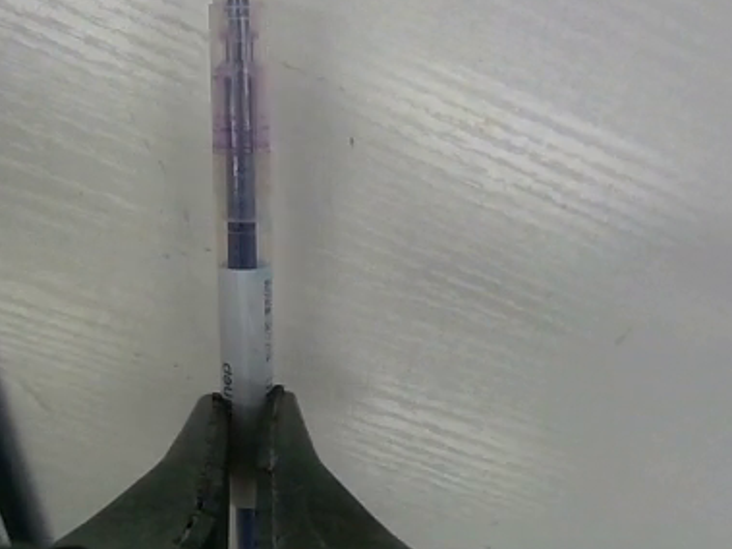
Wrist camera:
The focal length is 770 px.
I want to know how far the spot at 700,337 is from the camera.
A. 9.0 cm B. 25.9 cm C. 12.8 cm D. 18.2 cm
D. 18.2 cm

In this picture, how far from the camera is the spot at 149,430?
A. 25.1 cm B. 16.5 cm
B. 16.5 cm

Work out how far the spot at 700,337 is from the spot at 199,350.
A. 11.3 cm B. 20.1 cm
A. 11.3 cm

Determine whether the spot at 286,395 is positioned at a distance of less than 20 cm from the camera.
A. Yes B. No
A. Yes

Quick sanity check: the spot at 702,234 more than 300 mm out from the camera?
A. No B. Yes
A. No

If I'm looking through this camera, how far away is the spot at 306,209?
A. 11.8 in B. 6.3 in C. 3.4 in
B. 6.3 in

